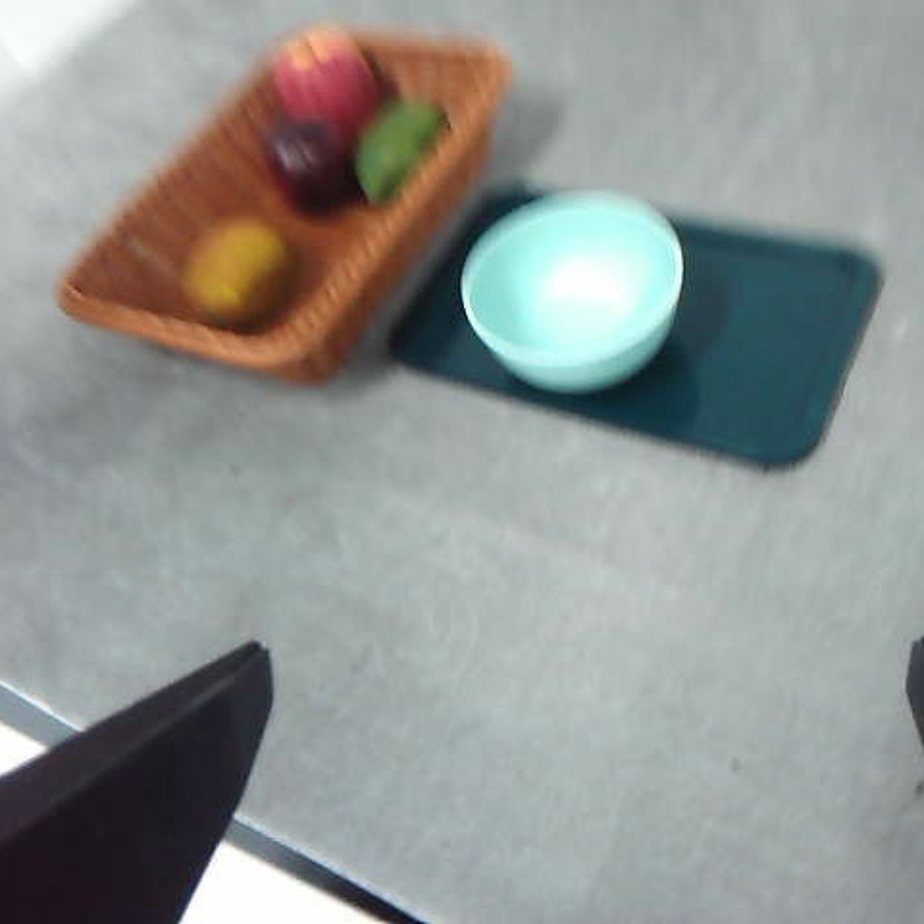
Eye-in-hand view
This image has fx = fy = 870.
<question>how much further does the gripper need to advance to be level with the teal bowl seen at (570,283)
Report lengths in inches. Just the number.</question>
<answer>16.2</answer>
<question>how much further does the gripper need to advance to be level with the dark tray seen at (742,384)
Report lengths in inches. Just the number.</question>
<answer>13.9</answer>
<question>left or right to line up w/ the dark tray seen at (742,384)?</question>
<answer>right</answer>
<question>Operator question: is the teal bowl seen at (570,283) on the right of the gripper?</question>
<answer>No.</answer>
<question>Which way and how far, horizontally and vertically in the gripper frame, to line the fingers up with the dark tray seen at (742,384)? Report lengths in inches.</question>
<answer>3.3 right, 2.4 down</answer>
